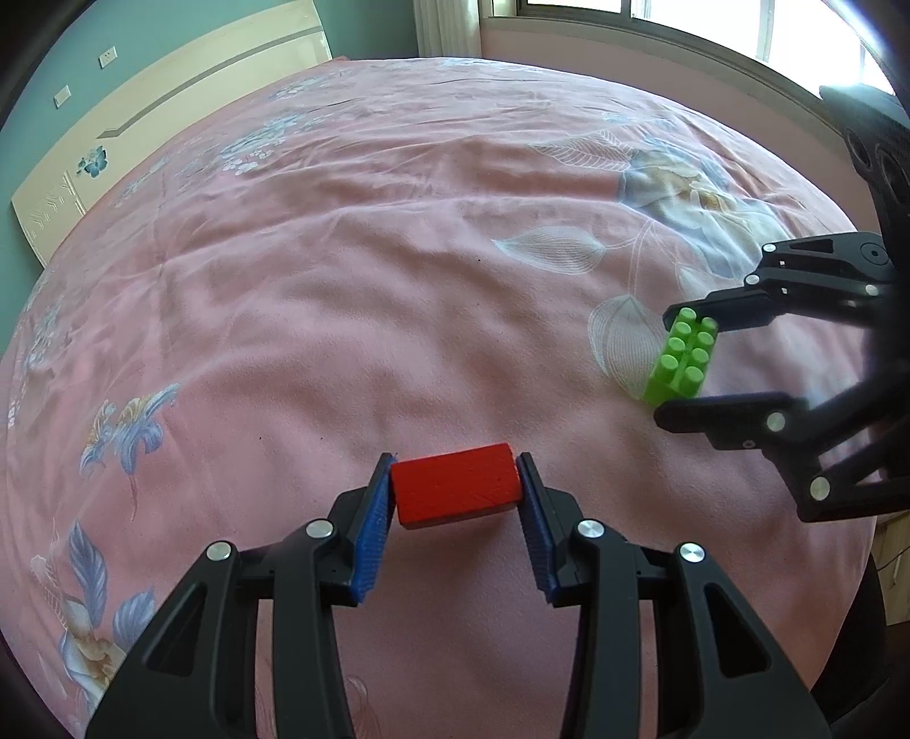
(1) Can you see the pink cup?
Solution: No
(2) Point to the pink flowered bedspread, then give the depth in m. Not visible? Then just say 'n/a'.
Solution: (x=353, y=273), 0.193 m
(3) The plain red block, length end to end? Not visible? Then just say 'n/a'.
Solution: Somewhere around 0.039 m.
